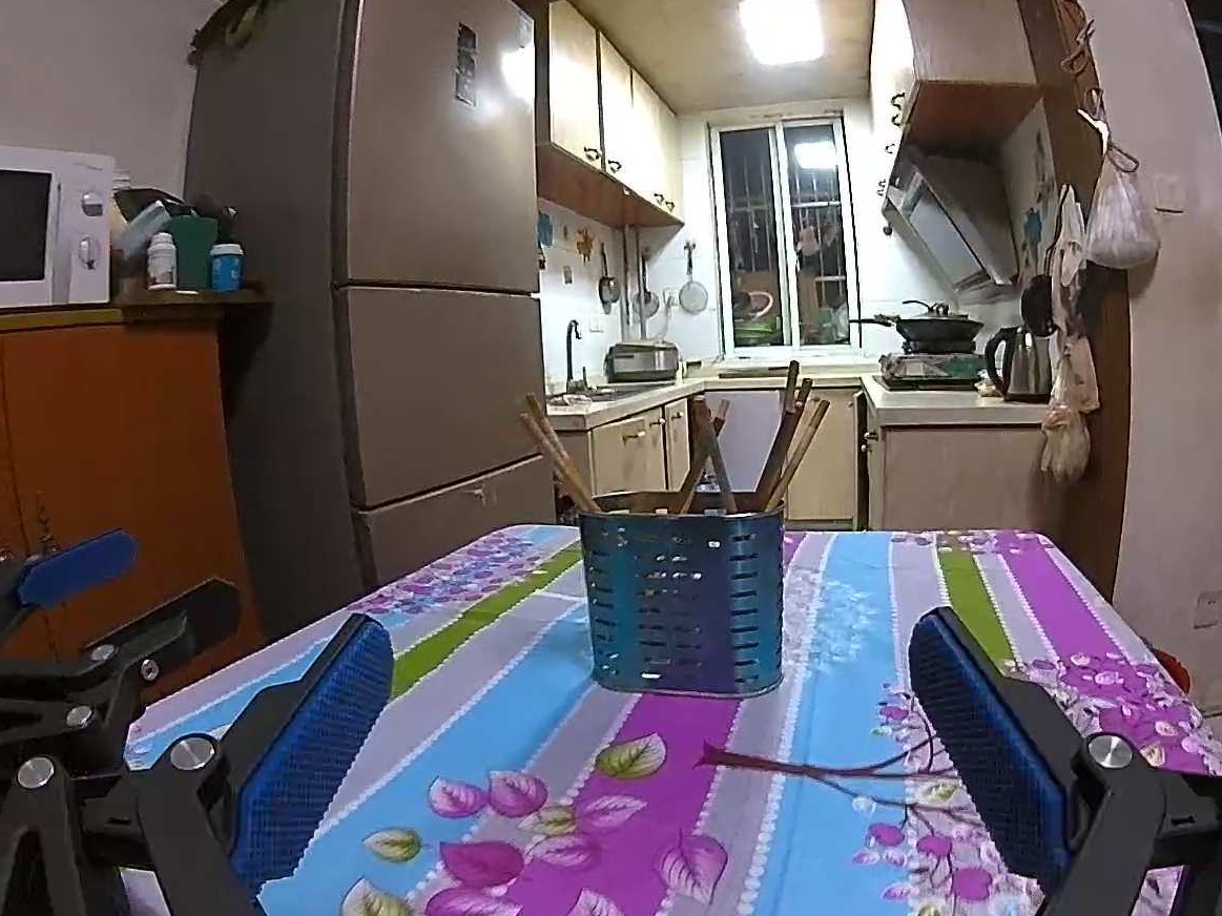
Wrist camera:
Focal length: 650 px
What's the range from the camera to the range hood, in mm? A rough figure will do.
1965
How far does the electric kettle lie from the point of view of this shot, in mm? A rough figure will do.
1563
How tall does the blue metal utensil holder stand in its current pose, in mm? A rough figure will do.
133
